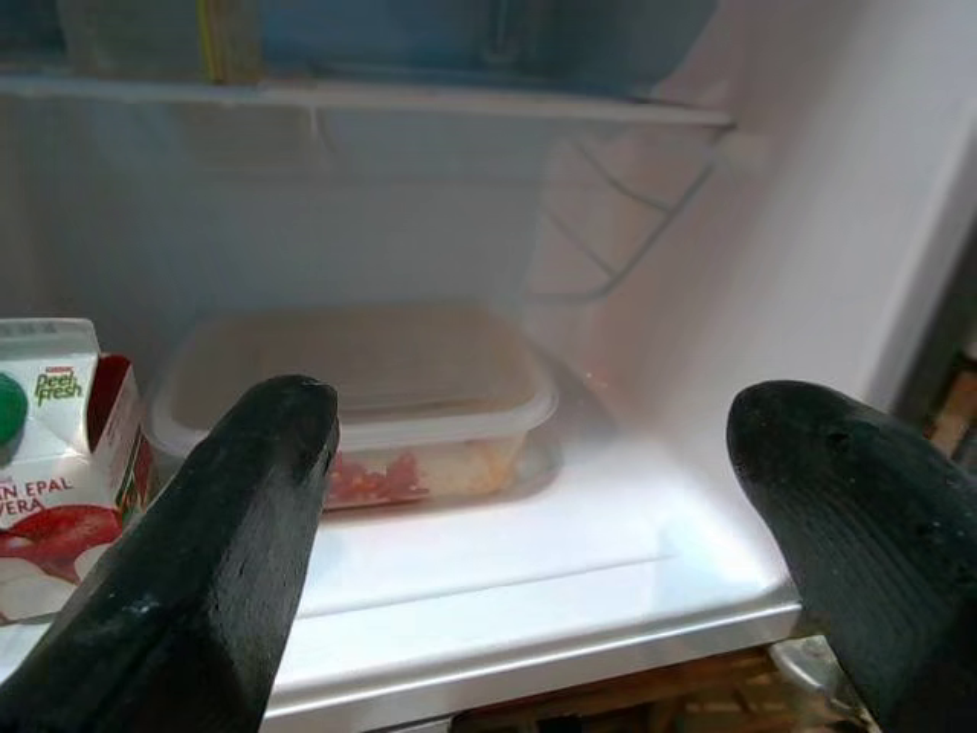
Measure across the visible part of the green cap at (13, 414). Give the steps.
Real size ~ 1.8 cm
Opposite edges: (13, 381), (13, 439)
Apparent size = 439 - 381 = 58 px
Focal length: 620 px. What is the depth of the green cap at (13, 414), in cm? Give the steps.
Depth = focal length * real size / apparent size = 620 * 1.8 / 58 = 19.2 cm
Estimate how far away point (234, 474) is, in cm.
6.8
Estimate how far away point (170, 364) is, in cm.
29.7
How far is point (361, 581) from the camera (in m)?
0.258
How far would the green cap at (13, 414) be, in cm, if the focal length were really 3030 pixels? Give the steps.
Depth = focal length * real size / apparent size = 3030 * 1.8 / 58 = 94.0 cm
